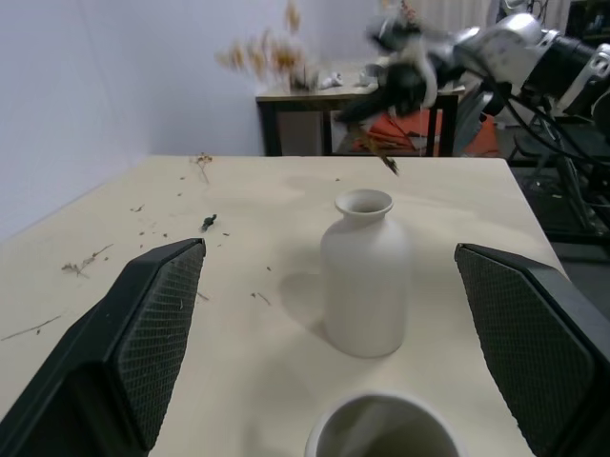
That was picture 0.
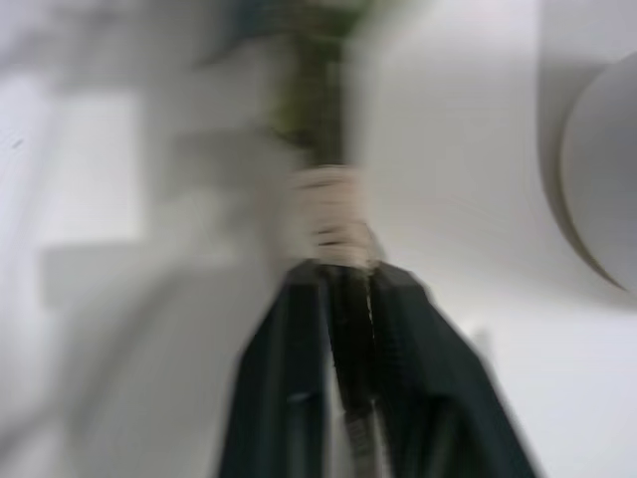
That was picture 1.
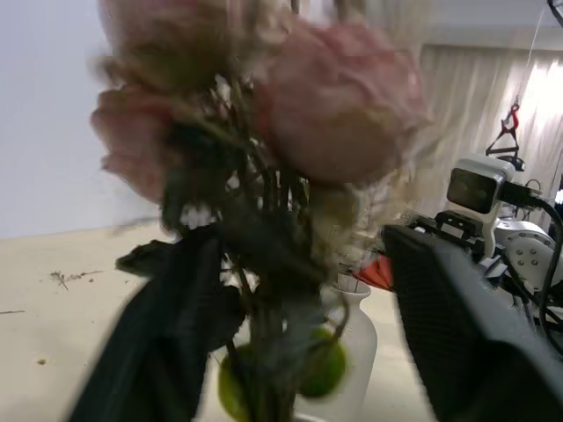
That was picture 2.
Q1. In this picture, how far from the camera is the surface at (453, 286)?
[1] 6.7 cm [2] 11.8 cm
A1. 1

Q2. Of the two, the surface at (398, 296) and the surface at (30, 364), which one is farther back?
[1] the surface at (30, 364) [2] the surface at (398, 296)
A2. 1

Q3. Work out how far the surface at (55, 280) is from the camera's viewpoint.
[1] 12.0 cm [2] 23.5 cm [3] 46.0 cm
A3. 3

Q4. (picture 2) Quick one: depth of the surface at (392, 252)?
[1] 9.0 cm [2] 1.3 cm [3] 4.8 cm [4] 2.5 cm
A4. 1

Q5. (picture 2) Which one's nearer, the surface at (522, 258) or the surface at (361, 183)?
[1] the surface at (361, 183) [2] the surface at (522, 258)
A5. 1

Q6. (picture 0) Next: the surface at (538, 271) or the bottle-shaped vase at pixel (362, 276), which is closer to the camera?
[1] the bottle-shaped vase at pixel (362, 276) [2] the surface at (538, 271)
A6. 2

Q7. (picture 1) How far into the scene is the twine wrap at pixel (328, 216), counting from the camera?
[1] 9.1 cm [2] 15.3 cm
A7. 1

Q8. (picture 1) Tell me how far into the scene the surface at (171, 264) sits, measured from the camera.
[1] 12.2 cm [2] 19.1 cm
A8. 1

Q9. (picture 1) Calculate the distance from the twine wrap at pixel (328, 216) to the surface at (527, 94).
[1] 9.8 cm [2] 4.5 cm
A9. 1

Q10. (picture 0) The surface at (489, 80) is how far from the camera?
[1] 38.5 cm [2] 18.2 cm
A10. 1

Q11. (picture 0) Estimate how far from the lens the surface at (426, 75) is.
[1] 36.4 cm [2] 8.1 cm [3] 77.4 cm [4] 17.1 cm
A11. 1

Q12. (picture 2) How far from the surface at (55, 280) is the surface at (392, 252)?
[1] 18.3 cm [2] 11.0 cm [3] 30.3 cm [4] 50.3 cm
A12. 4

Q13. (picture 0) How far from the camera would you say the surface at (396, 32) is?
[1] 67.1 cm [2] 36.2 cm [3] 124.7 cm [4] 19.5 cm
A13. 2

